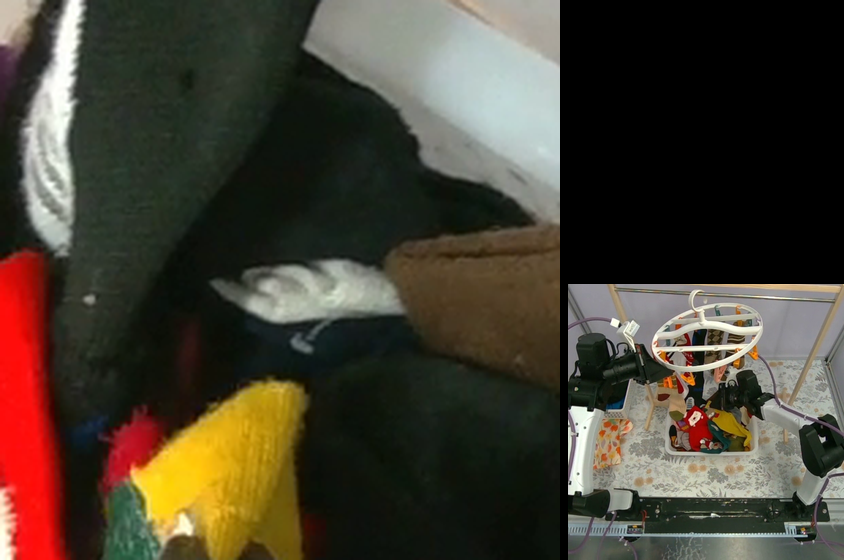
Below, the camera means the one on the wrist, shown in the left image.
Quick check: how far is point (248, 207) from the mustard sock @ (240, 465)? Close to 6.3 cm.
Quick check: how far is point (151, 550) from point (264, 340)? Close to 6.4 cm.
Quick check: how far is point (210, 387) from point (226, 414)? Close to 5.7 cm.
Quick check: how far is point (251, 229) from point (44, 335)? Close to 3.8 cm.
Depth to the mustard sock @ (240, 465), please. It's 13.6 cm away.
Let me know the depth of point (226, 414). I'd say 14.3 cm.
